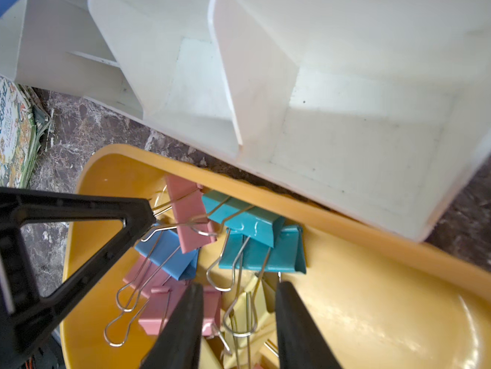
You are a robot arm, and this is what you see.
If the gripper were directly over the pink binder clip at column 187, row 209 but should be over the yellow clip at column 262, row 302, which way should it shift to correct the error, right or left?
right
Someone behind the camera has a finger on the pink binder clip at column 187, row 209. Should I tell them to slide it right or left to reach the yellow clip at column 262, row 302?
right
